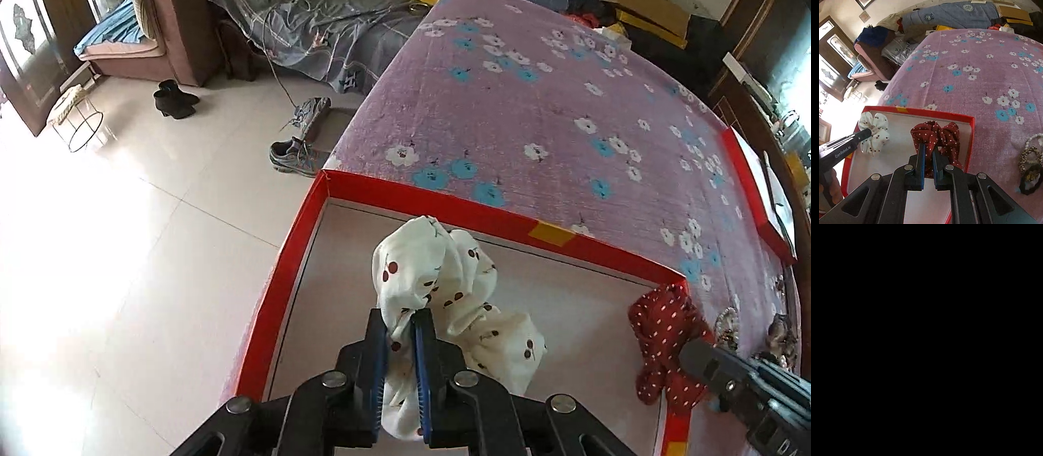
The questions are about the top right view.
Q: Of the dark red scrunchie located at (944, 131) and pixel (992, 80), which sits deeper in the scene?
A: pixel (992, 80)
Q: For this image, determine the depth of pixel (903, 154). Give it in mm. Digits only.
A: 178
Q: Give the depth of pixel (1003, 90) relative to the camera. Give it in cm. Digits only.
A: 18.4
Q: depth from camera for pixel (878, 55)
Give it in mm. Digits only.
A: 1312
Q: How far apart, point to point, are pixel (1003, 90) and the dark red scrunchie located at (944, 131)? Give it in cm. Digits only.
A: 16.4
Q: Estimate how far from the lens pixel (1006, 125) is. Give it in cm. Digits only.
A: 15.2
